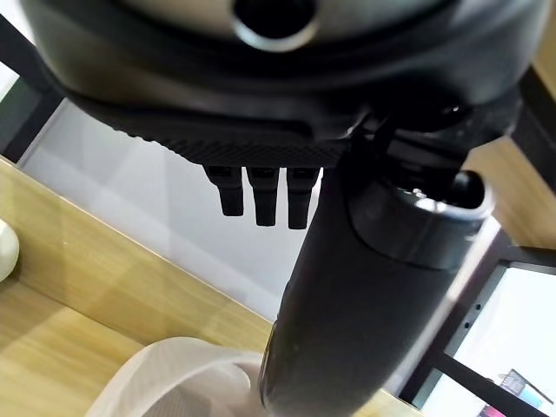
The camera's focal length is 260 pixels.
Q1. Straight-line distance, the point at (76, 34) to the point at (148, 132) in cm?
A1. 2.0 cm

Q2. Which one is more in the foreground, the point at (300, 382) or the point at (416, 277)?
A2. the point at (416, 277)

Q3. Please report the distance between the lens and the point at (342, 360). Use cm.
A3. 8.2 cm

